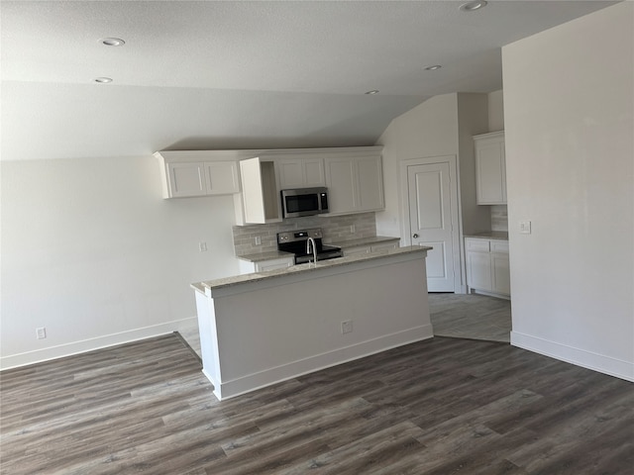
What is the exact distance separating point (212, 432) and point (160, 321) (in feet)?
9.45

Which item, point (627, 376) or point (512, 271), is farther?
point (512, 271)

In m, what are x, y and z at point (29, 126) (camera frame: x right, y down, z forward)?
(-2.86, -1.11, 4.35)

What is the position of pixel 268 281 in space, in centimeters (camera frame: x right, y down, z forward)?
(-41, 38, 375)

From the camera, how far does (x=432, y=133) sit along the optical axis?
6.21 metres

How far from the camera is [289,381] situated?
3865 millimetres

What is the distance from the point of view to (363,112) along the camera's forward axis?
19.7ft

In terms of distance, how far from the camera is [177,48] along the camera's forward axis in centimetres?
320

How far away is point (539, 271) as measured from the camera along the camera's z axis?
3924mm

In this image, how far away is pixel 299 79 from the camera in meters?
4.34

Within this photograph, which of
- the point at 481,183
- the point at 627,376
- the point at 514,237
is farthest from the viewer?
the point at 481,183

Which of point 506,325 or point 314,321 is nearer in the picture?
point 314,321

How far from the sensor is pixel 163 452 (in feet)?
9.60

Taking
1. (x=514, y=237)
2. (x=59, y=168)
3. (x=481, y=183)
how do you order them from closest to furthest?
(x=514, y=237), (x=59, y=168), (x=481, y=183)

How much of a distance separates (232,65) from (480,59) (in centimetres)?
238

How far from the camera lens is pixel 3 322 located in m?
4.85

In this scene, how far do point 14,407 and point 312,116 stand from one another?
4450mm

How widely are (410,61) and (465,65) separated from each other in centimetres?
72

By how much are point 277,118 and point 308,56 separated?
6.41 ft

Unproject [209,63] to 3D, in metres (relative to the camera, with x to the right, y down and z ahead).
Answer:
(-0.88, -1.43, 3.60)

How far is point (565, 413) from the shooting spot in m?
2.99

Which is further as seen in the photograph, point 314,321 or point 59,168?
point 59,168

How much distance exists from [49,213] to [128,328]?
165 centimetres
